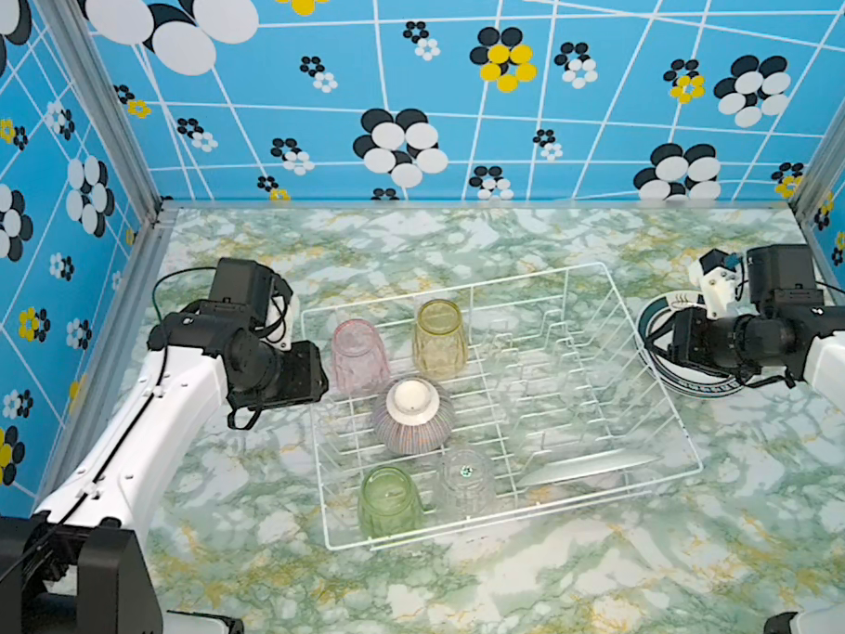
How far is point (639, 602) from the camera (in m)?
0.812
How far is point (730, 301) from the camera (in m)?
0.801
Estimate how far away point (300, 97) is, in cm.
109.4
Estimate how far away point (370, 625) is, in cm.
80.0
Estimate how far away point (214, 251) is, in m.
1.165
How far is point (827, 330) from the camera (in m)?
0.612
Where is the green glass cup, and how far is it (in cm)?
(388, 498), 78.7 cm
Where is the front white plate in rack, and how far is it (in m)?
(585, 467), 0.762 m
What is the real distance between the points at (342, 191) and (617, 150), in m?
0.494
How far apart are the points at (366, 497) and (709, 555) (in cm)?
43.5
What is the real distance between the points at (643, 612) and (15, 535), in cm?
67.9
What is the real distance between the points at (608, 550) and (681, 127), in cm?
67.9
